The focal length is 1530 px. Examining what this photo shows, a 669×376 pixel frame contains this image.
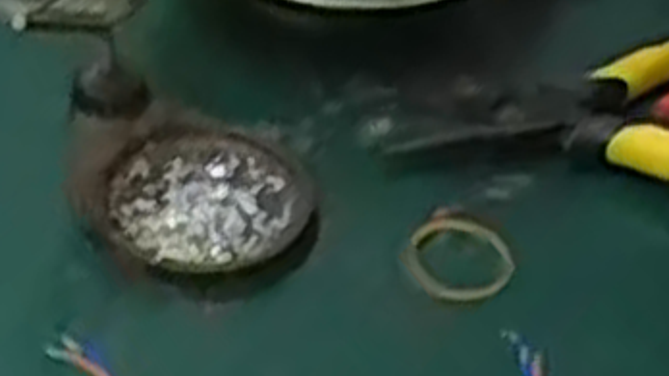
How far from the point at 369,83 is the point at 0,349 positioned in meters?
0.161

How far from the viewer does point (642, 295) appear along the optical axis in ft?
1.479

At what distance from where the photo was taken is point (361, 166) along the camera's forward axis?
482 mm

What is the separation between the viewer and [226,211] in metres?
0.455

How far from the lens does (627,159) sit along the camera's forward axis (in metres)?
0.484

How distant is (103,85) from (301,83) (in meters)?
0.080

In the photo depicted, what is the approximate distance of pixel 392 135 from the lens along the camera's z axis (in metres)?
0.492

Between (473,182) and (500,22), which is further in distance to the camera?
(500,22)

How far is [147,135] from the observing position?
0.471 meters

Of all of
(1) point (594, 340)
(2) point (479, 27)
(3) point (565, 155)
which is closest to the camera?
(1) point (594, 340)

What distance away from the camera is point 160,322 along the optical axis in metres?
0.427

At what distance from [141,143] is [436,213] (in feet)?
0.304

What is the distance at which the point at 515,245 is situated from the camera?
462mm

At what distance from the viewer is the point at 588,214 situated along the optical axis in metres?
0.472

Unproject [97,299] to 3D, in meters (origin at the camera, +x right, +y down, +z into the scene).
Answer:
(-0.067, 0.031, 0.431)

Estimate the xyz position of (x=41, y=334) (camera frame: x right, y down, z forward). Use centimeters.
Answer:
(-8.0, 4.0, 42.0)

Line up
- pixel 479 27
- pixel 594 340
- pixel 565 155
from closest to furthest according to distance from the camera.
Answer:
pixel 594 340 < pixel 565 155 < pixel 479 27

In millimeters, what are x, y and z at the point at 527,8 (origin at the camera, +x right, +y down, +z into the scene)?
(70, -65, 555)

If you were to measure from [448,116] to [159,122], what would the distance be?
93 millimetres

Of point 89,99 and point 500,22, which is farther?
point 500,22

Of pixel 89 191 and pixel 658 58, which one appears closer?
pixel 89 191

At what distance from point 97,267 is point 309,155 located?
0.078 m

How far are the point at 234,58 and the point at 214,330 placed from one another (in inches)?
5.10
